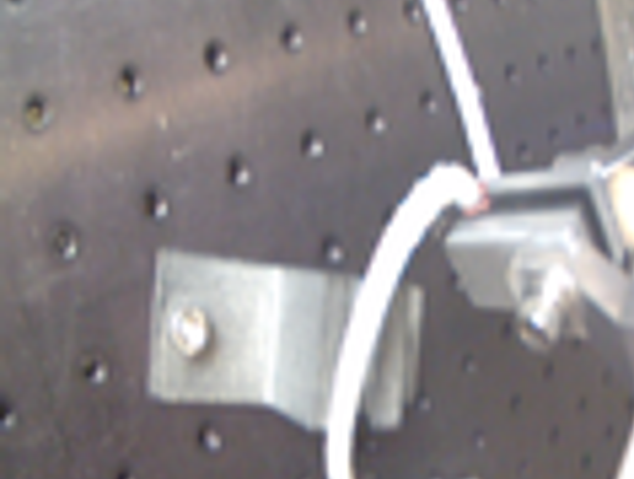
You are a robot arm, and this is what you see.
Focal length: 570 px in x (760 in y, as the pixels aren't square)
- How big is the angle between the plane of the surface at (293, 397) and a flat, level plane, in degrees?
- Approx. 88°.
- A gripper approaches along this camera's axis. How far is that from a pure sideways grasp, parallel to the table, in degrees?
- Approx. 58°.
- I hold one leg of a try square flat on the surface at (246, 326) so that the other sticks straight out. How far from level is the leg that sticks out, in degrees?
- Approx. 90°.
